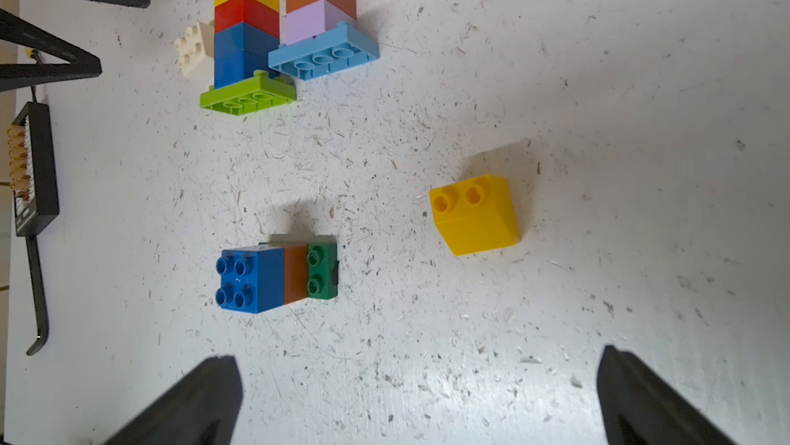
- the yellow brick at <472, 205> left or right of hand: right
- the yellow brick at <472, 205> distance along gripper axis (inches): 3.2
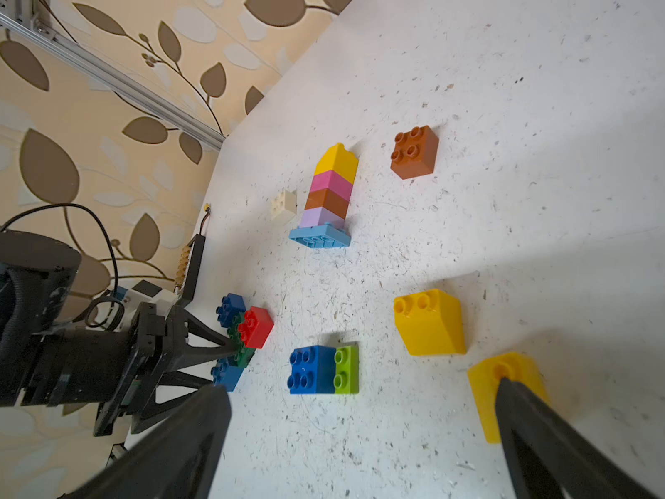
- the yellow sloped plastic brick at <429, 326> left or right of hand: right
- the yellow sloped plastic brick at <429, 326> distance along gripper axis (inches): 2.5
